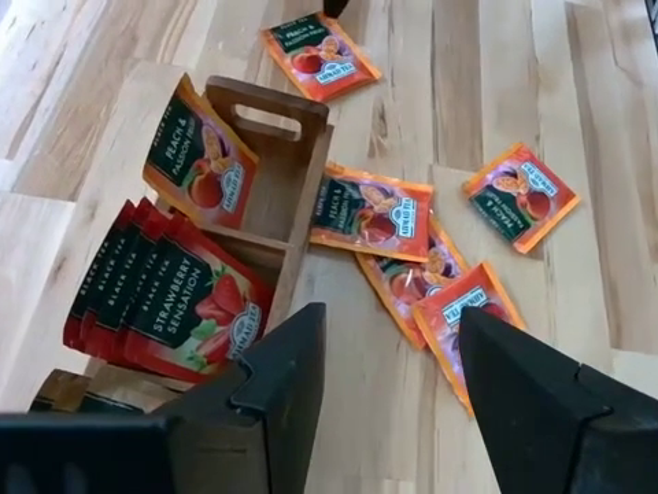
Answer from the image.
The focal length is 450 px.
the brown wooden box at (280, 190) forward separation from fingertips along the tool axis (centimetres) ... 18.9
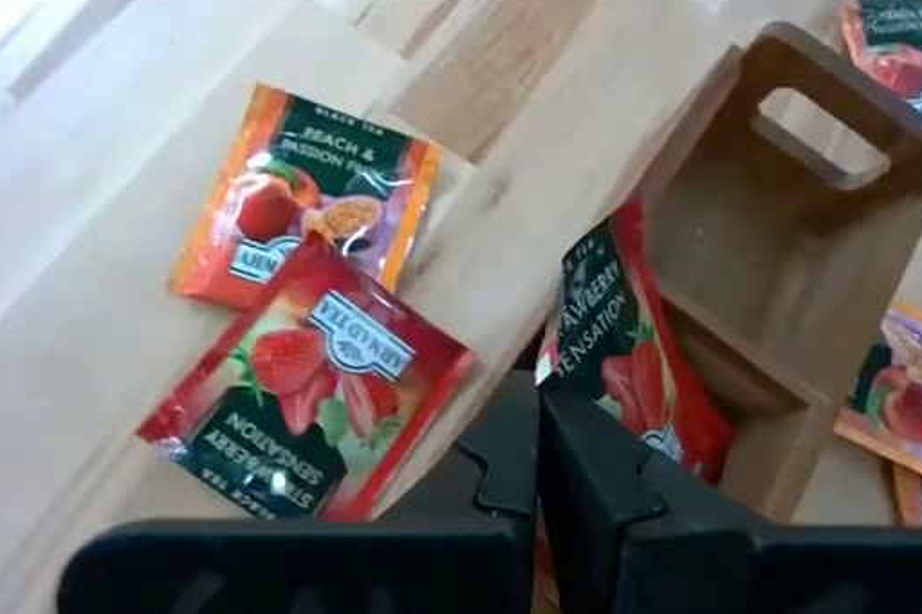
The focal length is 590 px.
the wooden box at (776, 334) forward separation from fingertips along the tool axis (centimetres) ... 7.5
